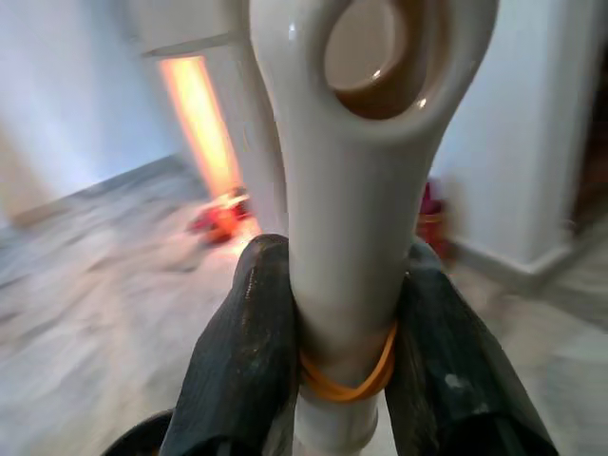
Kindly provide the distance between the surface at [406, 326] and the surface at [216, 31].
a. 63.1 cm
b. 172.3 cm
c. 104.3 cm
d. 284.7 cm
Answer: c
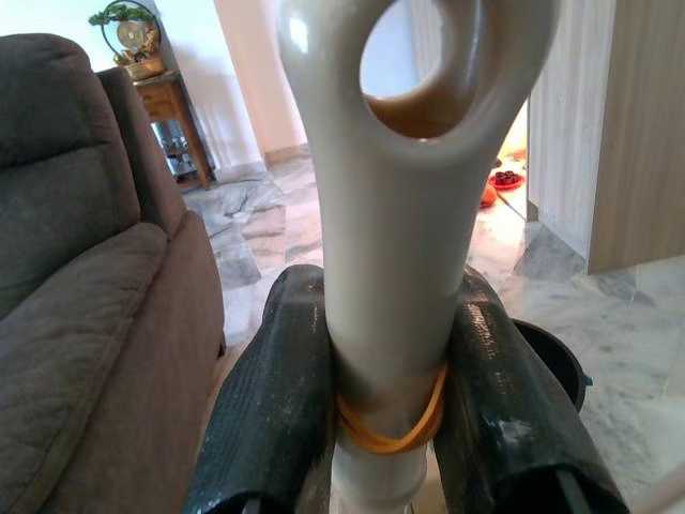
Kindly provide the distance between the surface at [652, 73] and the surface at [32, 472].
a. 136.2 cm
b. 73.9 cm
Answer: a
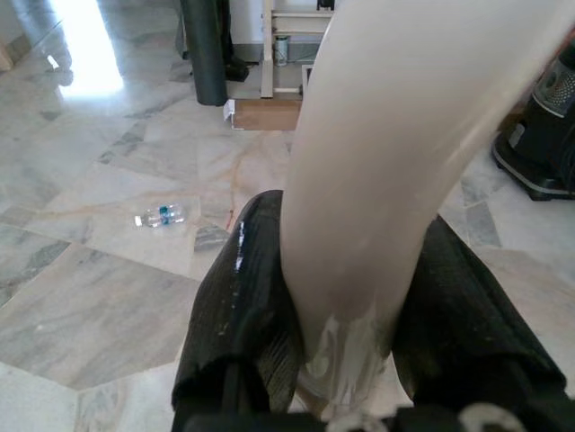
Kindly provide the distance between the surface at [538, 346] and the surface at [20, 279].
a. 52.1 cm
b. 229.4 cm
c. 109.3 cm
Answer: c
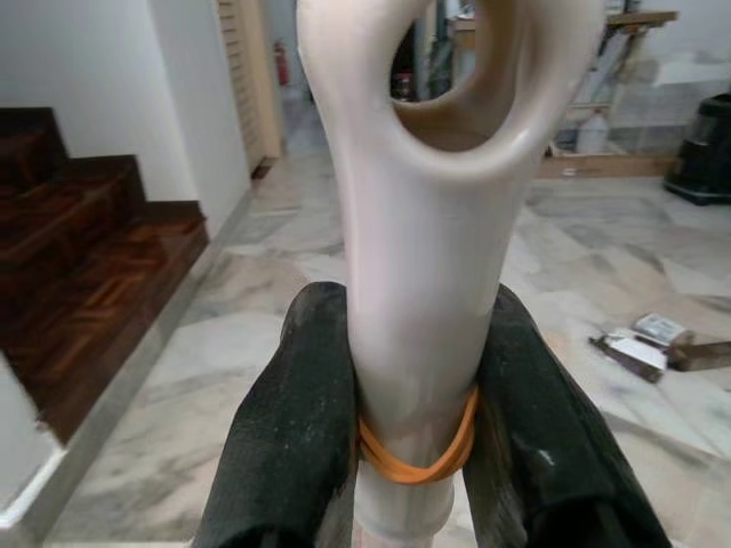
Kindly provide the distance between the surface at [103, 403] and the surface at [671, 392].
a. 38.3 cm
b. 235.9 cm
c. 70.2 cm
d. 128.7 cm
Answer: d
